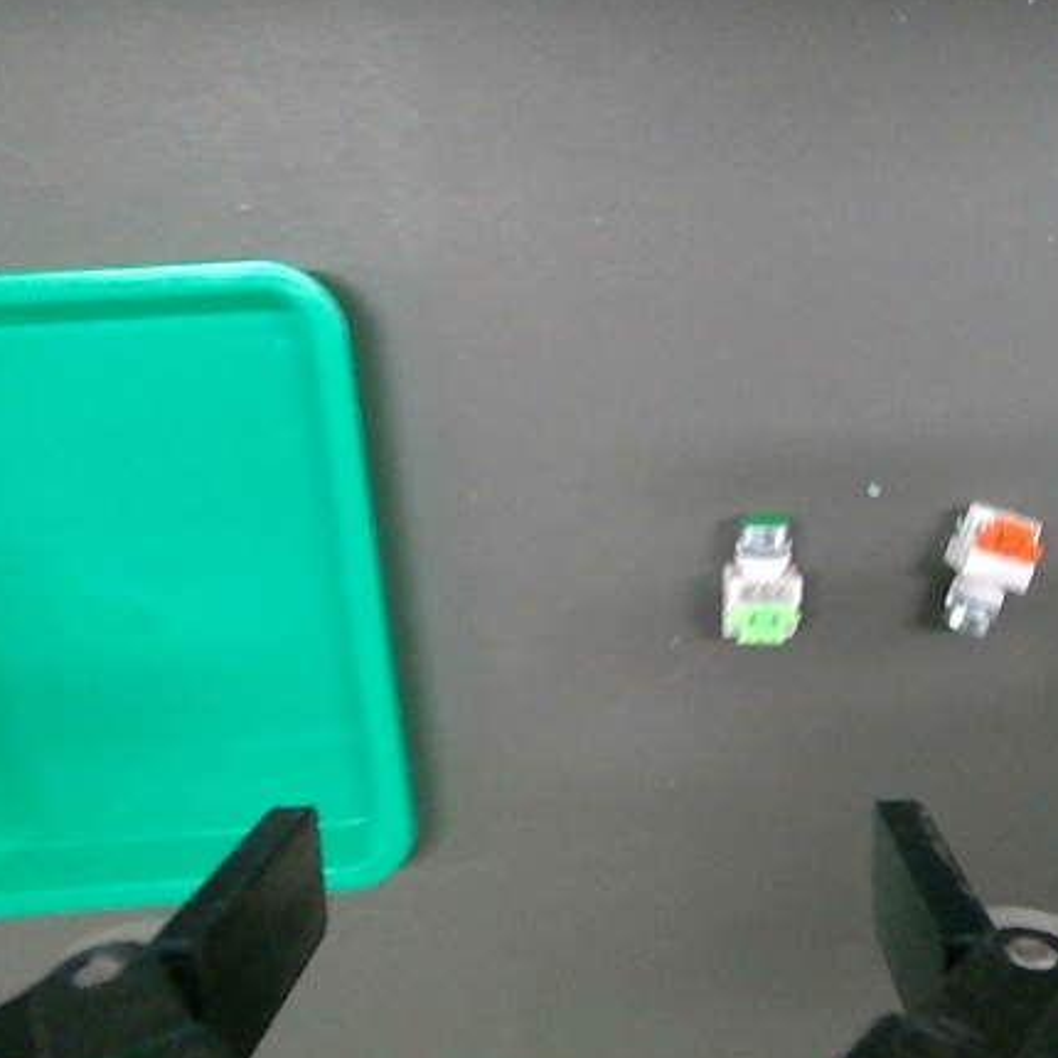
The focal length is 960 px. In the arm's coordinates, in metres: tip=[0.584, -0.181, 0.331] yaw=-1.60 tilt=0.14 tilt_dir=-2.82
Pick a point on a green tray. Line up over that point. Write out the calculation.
Green tray: pixel (131, 650)
Going straight down, the gripper lands at: (610, 487)
Offset right in the image: about -0.257 m
Offset up in the image: about -0.081 m
Image right, in the arm's axes = (cos(yaw), sin(yaw)) = (cos(-1.60), sin(-1.60)) = (-0.029, -1.000)
Image up, in the arm's axes = (-sin(yaw), cos(yaw)) = (1.000, -0.029)
Move = offset right * image right + offset up * image up = -0.257 * (-0.029, -1.000) + (-0.081) * (1.000, -0.029) = (-0.074, 0.259) m
New position = tip + move = (0.584, -0.181) + (-0.074, 0.259) = (0.510, 0.078) m
Length of the move = sqrt((-0.074)^2 + 0.259^2) = 0.269 m
Lined up before moving (within 0.02 m)? 0.269 >= 0.02, so no
